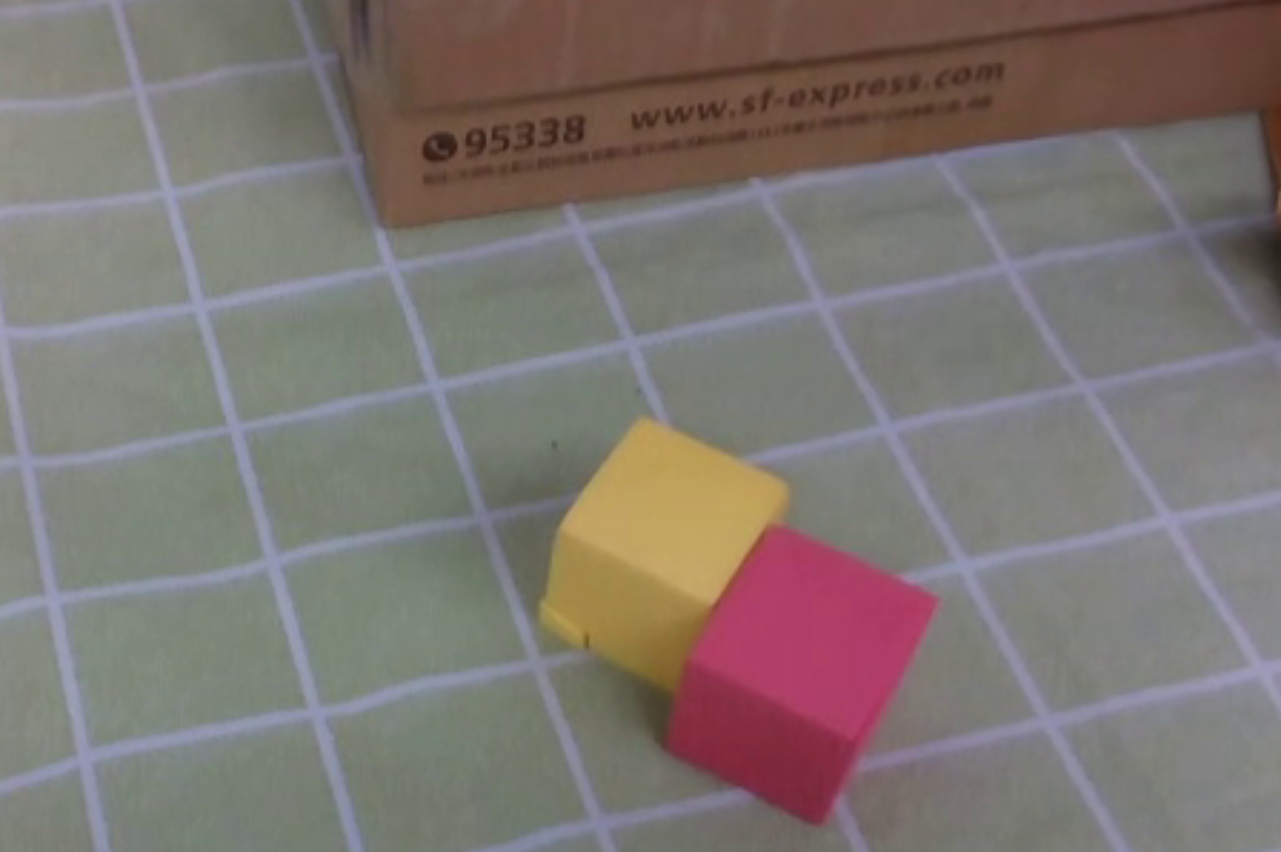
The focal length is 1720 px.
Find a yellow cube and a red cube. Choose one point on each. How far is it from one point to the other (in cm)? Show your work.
Yellow cube: at (670, 516), depth: about 34.6 cm
Red cube: at (796, 664), depth: about 32.7 cm
Difference across the image: about 3.6 cm
Depth difference = 34.6 - 32.7 = 1.9 cm
Straight-line distance = sqrt(difference across the image^2 + depth difference^2) = sqrt(3.6^2 + 1.9^2) = 4.1 cm
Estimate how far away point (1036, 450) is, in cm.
40.2
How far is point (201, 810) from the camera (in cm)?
35.0
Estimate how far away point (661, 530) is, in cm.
34.5
